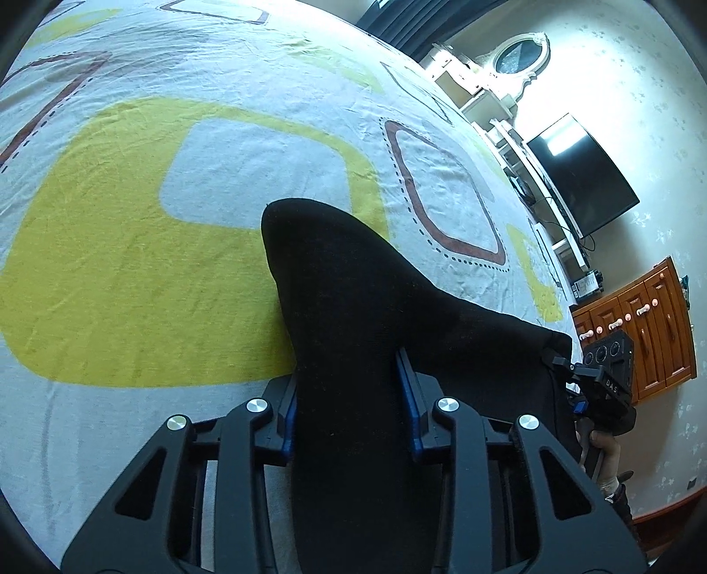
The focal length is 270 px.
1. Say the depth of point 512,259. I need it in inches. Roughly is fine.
14 in
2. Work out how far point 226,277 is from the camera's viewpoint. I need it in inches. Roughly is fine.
4 in
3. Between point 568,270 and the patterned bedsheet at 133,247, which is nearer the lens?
The patterned bedsheet at 133,247
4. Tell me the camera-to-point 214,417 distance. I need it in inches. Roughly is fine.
3 in
